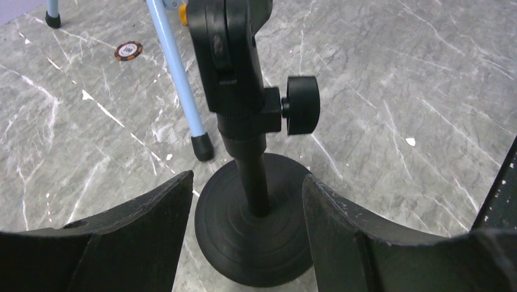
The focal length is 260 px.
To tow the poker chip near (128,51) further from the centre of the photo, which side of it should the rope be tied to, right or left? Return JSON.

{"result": "left"}

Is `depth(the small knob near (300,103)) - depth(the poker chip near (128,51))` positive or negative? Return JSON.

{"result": "negative"}

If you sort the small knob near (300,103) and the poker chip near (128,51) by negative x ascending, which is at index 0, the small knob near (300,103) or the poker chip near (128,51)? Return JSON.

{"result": "the small knob"}

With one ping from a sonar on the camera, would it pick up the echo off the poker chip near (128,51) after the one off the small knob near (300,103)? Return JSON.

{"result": "yes"}

